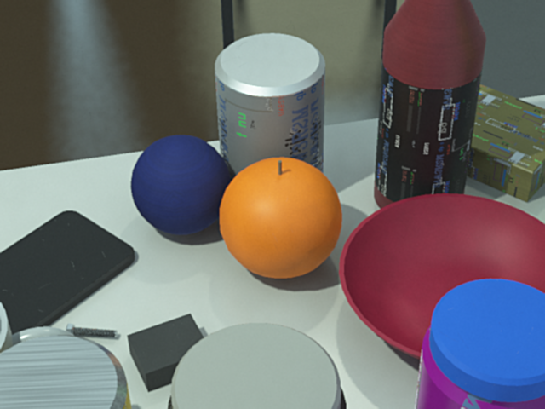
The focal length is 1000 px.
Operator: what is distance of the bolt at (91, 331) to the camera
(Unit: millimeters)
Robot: 625 millimetres
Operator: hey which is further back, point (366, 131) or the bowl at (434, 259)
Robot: Point (366, 131)
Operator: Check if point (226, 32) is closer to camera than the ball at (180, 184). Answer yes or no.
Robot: No
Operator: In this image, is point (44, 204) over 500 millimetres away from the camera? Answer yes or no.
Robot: Yes
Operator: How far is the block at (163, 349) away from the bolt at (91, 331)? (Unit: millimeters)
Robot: 56 millimetres
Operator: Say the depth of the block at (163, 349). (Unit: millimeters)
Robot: 598 millimetres
